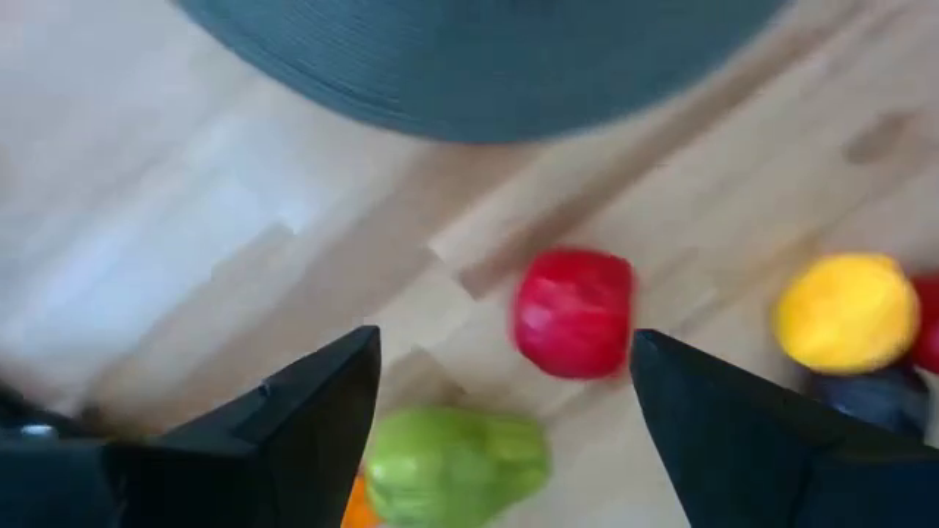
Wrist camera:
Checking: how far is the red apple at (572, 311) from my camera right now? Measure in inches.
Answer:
Roughly 8.3 in.
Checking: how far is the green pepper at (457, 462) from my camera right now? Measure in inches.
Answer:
Roughly 9.4 in.
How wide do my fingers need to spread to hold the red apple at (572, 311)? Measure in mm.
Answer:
Roughly 54 mm.
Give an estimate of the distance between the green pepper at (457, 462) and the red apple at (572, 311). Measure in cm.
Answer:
Roughly 9.8 cm.
